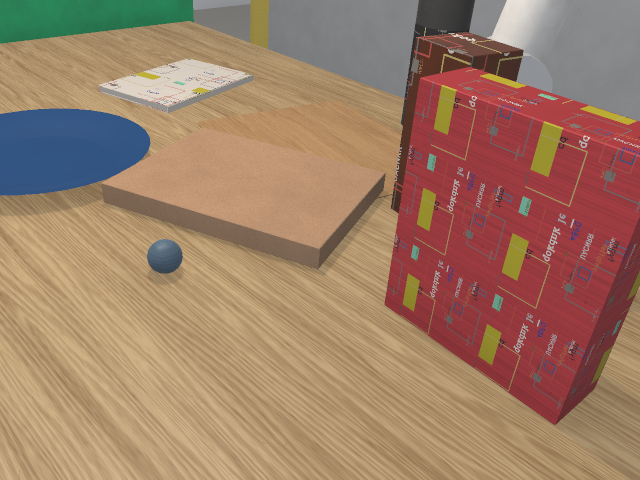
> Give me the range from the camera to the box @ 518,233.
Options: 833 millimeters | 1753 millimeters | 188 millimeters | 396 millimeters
396 millimeters
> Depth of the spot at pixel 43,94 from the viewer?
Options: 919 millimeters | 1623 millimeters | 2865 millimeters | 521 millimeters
919 millimeters
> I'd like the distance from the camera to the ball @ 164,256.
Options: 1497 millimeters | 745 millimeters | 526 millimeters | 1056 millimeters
526 millimeters
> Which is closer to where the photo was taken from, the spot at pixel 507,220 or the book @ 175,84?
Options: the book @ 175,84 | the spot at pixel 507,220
the spot at pixel 507,220
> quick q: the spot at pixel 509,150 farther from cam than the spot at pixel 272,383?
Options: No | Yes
No
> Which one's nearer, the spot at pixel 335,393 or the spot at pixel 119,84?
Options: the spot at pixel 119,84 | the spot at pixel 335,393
the spot at pixel 335,393
